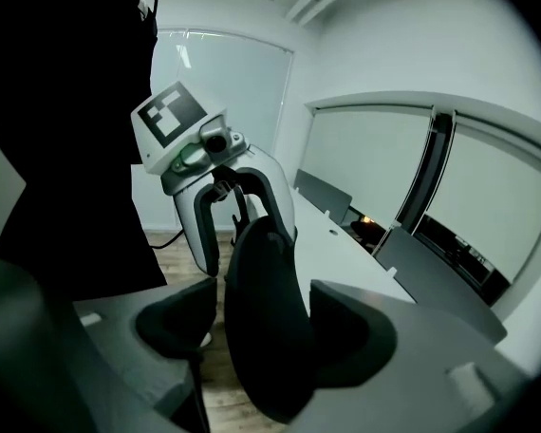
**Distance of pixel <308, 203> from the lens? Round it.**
1.4 metres.

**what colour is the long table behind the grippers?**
White

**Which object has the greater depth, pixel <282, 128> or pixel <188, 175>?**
Pixel <282, 128>.

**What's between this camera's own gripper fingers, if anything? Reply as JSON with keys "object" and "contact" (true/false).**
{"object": "long black item", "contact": true}

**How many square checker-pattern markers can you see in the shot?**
There is one square checker-pattern marker visible.

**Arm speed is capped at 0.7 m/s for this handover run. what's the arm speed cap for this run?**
The arm speed cap is 0.7 m/s.

